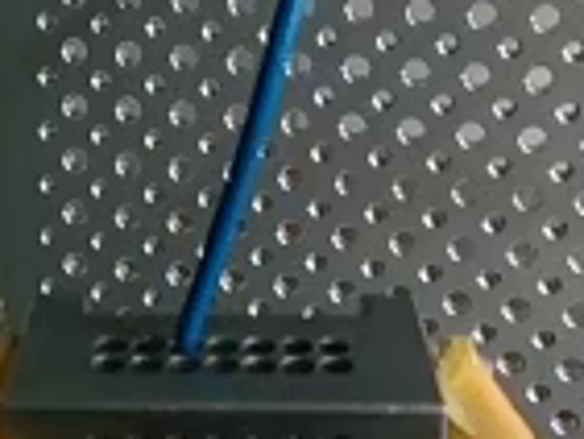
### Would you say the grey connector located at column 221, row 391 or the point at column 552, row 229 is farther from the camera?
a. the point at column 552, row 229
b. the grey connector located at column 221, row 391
a.

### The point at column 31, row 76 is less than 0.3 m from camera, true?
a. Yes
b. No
b.

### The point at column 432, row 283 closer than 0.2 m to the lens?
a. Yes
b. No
b.

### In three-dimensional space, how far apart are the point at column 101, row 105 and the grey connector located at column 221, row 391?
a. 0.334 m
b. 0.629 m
a.

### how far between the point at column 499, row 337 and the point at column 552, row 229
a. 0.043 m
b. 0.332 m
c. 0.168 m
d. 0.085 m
a.

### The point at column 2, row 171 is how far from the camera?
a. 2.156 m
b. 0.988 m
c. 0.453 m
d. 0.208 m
c.

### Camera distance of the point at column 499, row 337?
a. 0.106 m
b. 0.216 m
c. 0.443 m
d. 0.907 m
c.

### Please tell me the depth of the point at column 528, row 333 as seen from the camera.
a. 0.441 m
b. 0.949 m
a.

